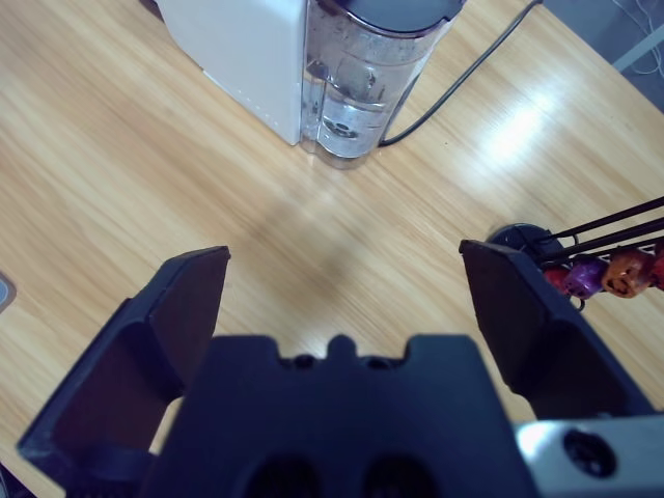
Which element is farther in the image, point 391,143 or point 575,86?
point 575,86

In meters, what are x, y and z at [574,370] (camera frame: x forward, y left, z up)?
(0.069, -0.053, -0.024)

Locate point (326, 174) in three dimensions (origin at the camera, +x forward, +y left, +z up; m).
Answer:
(0.328, 0.015, 0.094)

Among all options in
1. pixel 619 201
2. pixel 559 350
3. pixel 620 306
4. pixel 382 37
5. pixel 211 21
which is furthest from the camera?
pixel 619 201

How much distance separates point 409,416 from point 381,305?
27.1cm

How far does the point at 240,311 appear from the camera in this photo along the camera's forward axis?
289 millimetres

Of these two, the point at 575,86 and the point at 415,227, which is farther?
the point at 575,86

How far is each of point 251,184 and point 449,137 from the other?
0.233m

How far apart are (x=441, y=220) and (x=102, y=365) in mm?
329

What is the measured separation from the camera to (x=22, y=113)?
28.7cm

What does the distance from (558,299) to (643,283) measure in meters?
0.201

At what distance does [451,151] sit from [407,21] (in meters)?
0.208

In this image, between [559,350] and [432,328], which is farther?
[432,328]

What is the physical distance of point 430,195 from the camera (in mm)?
343

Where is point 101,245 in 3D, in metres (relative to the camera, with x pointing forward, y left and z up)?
(0.279, 0.218, 0.017)

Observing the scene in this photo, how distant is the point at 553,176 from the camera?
375 millimetres

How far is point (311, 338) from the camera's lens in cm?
29.5

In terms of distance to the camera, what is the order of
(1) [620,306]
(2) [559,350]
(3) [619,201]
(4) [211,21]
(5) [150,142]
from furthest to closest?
(3) [619,201]
(1) [620,306]
(5) [150,142]
(4) [211,21]
(2) [559,350]

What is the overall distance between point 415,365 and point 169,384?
0.068 meters

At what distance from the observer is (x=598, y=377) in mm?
63

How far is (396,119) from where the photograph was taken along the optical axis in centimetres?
35.2

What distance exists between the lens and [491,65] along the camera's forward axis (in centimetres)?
39.0

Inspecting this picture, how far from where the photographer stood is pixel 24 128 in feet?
0.937
